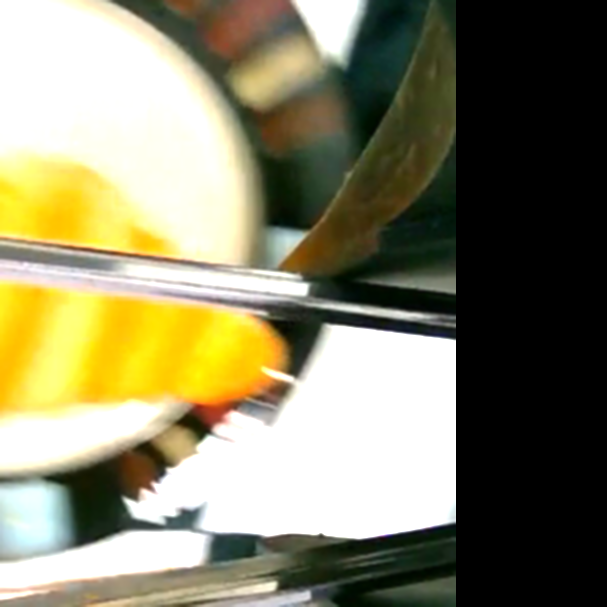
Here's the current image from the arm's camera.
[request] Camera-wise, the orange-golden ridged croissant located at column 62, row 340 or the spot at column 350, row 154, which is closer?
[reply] the orange-golden ridged croissant located at column 62, row 340
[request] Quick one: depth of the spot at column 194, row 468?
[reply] 0.296 m
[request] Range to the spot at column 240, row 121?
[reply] 0.261 m
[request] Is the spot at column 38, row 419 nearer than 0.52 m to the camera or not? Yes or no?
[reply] yes
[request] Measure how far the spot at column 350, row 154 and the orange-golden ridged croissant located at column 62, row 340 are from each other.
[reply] 0.113 m
